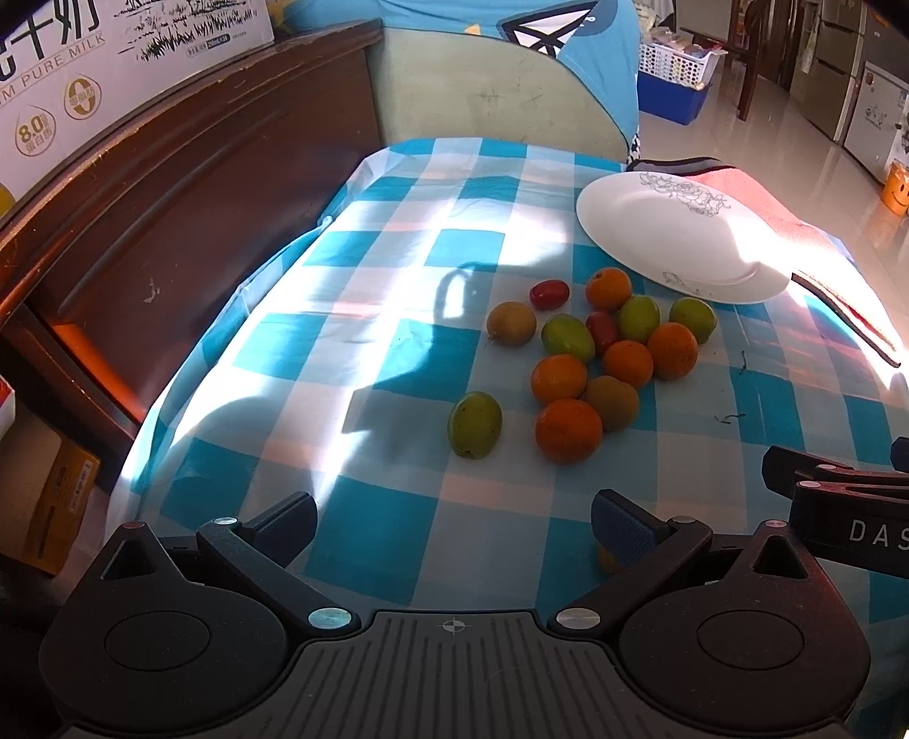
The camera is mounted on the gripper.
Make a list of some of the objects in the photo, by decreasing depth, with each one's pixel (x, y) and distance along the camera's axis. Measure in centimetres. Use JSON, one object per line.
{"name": "blue plastic bin", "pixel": [680, 104], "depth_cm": 127.2}
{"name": "white plastic basket", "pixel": [667, 63], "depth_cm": 115.7}
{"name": "white plate", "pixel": [687, 236], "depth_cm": 32.0}
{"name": "red date fruit", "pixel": [549, 294], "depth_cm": 27.0}
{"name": "blue cloth", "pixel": [357, 370], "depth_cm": 26.1}
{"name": "orange fruit", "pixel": [608, 289], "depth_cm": 25.7}
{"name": "red date fruit", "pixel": [603, 326], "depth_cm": 24.6}
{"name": "green fruit", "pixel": [639, 316], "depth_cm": 24.0}
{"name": "green fruit", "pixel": [693, 313], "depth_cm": 23.8}
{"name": "green fruit", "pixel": [562, 333], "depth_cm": 23.6}
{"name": "orange fruit", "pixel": [630, 362], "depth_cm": 22.2}
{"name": "orange fruit", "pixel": [673, 348], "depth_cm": 22.1}
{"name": "orange fruit", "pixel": [555, 377], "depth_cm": 21.7}
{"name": "green fruit", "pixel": [475, 423], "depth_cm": 20.8}
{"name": "orange fruit", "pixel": [567, 431], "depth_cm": 19.9}

